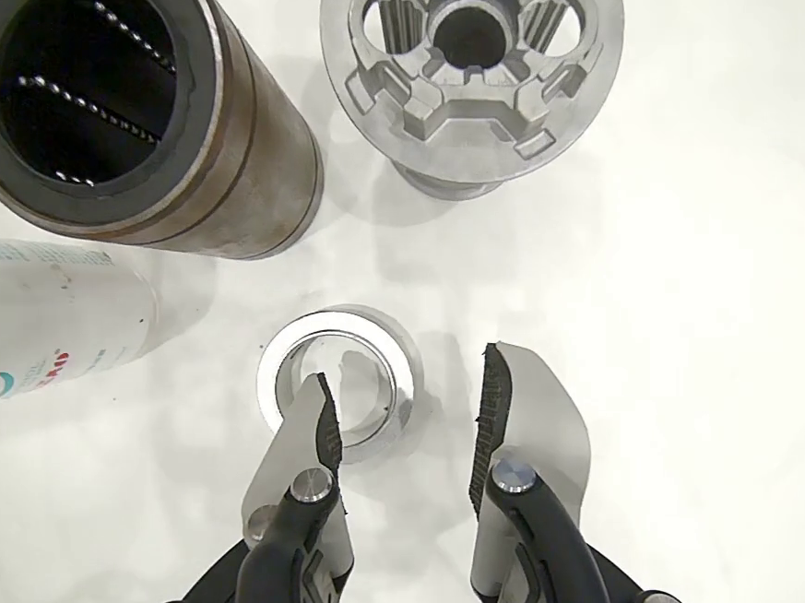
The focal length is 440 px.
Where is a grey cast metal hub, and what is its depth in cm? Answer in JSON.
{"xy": [462, 92], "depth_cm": 8.0}
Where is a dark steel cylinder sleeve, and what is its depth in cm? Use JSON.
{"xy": [114, 109], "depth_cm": 9.4}
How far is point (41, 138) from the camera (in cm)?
8.0
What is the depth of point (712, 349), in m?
0.152
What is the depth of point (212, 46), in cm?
6.8
